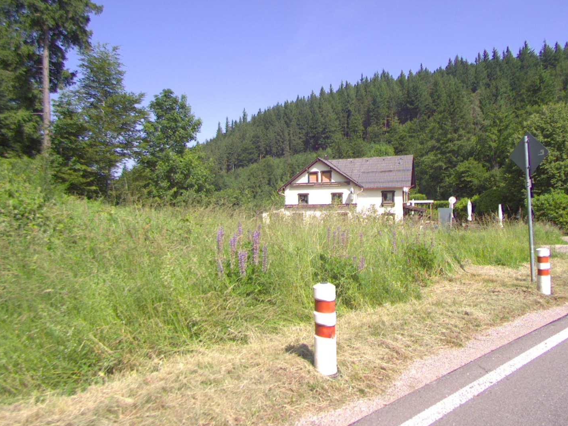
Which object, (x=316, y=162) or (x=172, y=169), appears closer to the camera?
(x=172, y=169)

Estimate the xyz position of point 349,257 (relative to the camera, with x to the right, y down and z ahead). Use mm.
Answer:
(1156, 759, 7027)

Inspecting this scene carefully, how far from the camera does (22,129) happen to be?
2377 centimetres

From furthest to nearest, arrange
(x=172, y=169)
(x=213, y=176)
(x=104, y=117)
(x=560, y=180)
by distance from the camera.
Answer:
(x=560, y=180)
(x=213, y=176)
(x=172, y=169)
(x=104, y=117)

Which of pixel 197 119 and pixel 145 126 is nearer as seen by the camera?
pixel 145 126

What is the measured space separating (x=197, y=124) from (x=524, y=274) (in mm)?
32206

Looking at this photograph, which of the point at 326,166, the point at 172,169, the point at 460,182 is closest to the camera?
the point at 172,169

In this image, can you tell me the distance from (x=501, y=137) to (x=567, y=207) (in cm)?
3181

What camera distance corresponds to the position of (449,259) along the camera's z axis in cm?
867

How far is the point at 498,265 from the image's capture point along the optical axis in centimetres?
898

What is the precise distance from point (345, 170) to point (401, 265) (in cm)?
4378

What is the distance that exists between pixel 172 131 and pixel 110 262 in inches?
1254

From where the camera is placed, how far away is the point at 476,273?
27.5 feet

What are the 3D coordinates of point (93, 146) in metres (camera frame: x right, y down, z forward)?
(-12.63, -4.30, 26.63)

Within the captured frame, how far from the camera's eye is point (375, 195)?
4721 cm

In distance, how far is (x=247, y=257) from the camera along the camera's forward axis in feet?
17.6

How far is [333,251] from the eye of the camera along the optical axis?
7443mm

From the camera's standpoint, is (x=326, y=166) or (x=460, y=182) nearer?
(x=326, y=166)

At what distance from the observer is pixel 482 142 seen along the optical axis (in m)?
72.1

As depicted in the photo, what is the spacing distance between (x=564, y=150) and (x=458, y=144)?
34.1 metres

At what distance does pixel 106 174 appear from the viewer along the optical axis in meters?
25.4

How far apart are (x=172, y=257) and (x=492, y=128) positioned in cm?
7105

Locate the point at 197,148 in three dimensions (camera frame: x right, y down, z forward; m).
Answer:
(-8.02, -5.73, 36.84)
